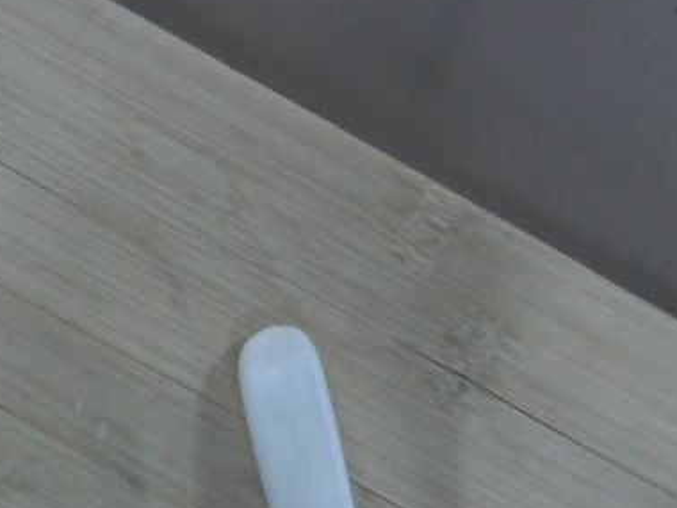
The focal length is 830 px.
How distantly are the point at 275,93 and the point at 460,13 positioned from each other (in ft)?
0.16

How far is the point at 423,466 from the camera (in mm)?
179

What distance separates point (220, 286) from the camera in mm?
176

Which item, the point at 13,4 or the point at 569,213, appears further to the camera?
the point at 569,213

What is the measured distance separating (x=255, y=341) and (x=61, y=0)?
0.08 metres

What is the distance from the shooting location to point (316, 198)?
17.6 cm

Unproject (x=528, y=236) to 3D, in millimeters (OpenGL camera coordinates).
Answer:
(40, 4, -180)

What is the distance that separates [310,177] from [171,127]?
0.03 m

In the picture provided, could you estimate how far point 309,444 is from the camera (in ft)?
0.56

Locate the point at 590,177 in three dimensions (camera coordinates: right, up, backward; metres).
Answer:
(0.058, 0.018, -0.195)

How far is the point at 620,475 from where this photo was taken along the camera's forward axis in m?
0.18

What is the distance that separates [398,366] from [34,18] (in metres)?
0.11

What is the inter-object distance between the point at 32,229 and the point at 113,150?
0.077 feet

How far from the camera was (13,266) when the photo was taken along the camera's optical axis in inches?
6.75

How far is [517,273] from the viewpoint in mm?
180

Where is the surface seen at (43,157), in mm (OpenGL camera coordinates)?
(-62, 20, -171)

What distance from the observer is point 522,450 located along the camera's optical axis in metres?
0.18

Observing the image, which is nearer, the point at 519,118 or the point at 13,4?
the point at 13,4

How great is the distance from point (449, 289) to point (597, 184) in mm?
46

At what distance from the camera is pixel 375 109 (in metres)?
0.19
